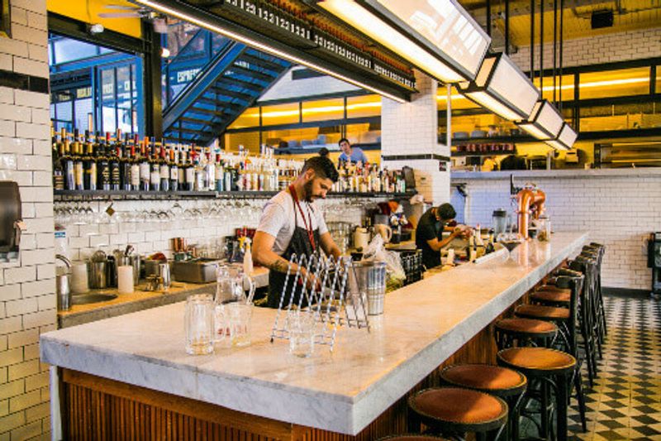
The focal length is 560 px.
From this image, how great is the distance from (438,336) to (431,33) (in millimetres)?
1464

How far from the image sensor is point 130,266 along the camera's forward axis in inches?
160

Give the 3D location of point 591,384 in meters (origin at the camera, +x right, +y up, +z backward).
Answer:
(2.26, -1.42, -4.84)

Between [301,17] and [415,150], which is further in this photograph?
[415,150]

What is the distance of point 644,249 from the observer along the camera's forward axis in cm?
936

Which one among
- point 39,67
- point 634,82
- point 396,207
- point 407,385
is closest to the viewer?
point 407,385

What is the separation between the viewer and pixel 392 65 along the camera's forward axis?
285 inches

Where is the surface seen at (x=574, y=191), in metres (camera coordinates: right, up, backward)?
(4.32, 0.51, -9.88)

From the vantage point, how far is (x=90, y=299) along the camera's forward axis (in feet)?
12.4

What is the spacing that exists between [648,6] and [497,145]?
3.59 m

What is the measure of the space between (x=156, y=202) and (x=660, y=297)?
26.7ft

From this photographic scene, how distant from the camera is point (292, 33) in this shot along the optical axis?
4738mm

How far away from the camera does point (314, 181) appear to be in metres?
3.44

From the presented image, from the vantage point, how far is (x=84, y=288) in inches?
155

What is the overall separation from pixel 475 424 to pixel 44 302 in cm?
266

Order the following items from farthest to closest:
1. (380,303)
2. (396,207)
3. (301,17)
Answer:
1. (396,207)
2. (301,17)
3. (380,303)

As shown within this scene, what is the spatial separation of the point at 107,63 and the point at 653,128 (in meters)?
9.35

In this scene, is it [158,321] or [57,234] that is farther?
[57,234]

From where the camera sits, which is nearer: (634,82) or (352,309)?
(352,309)

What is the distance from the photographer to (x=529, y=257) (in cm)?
504

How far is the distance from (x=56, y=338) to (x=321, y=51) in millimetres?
3876

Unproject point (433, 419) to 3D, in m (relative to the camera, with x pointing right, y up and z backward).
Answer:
(0.37, -0.72, -2.02)

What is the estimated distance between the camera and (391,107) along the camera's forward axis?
8.72m
